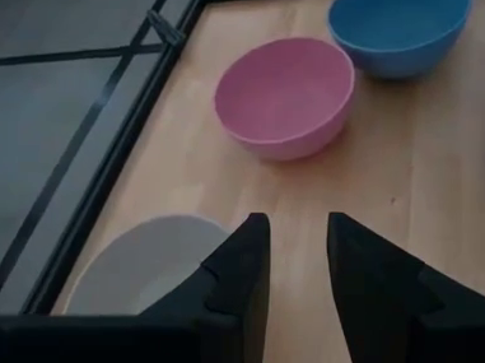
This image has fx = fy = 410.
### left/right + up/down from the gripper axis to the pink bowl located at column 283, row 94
Right: 0.009m and down: 0.037m

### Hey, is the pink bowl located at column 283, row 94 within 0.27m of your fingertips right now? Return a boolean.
False

